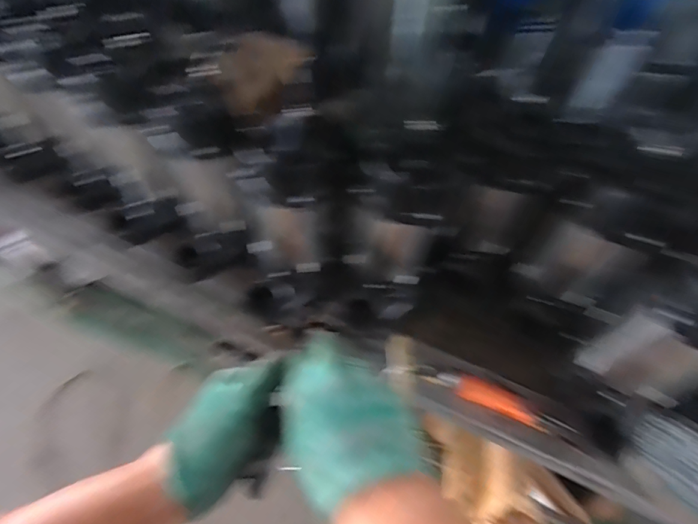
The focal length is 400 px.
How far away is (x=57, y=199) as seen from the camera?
0.790 meters

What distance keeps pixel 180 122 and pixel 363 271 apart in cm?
36.2

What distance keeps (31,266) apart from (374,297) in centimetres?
158.7

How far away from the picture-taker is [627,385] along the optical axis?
572 mm

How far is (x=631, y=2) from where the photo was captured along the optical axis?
70.2 cm

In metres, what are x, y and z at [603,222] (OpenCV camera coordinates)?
(0.360, -0.056, 0.558)

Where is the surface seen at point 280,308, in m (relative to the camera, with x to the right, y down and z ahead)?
(-0.122, 0.083, 0.701)

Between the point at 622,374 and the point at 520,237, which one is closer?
the point at 622,374

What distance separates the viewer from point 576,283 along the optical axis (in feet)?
2.093

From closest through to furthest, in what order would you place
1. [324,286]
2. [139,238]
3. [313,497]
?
1. [313,497]
2. [324,286]
3. [139,238]

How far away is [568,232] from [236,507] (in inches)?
46.40

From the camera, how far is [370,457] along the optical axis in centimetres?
25.8

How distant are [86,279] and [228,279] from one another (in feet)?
3.702

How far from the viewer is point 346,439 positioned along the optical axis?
26.8cm

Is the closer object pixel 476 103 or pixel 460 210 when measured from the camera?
pixel 476 103

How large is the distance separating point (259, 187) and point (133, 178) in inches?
14.19

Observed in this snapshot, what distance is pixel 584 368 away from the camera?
0.602m

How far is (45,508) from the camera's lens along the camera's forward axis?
0.274 meters

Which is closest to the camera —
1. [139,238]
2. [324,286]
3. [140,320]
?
[324,286]

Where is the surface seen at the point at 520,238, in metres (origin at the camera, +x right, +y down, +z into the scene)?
(0.289, -0.039, 0.666)

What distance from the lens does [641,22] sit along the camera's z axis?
27.98 inches

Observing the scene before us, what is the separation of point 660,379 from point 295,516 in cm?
112.7

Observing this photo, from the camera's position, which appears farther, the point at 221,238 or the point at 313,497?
the point at 221,238
